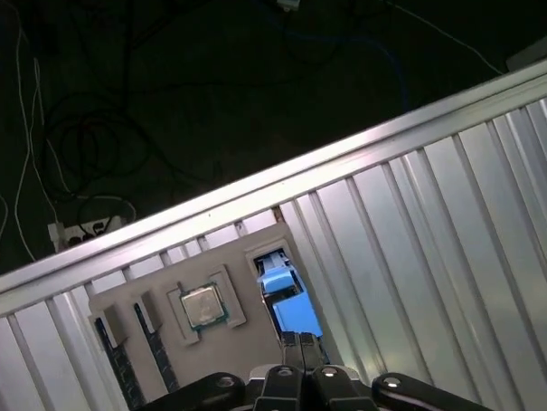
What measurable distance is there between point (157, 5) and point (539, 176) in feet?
3.949

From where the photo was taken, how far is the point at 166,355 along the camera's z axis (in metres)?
0.342

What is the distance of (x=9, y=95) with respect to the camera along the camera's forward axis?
1.160m

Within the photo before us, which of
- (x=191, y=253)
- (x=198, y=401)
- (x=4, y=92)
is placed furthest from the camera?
(x=4, y=92)

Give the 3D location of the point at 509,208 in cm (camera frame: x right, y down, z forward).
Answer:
(24.6, 0.3, 36.5)

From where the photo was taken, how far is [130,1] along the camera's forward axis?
1162 millimetres

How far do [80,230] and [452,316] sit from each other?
1123 millimetres

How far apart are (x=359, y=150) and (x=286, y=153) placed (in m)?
0.835

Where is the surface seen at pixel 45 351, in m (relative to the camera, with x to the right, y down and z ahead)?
(-0.222, 0.142, 0.346)

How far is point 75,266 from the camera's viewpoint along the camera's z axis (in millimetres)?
349

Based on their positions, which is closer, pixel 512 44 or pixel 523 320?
pixel 523 320

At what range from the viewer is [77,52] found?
3.807 ft

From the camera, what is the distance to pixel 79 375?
13.69 inches

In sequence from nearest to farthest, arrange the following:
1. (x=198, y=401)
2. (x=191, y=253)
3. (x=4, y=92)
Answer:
(x=198, y=401)
(x=191, y=253)
(x=4, y=92)

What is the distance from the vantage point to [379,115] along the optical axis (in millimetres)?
1206

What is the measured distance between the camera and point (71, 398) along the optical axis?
34.7 centimetres

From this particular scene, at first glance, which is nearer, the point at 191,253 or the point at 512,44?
the point at 191,253

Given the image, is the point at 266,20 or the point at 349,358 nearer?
the point at 349,358

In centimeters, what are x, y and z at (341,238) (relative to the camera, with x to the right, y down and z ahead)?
(6.8, 3.3, 35.9)

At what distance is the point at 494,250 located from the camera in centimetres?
36.5

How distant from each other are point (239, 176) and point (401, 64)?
67.2cm

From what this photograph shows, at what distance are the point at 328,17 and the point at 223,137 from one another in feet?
1.761

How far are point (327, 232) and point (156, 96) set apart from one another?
3.262ft
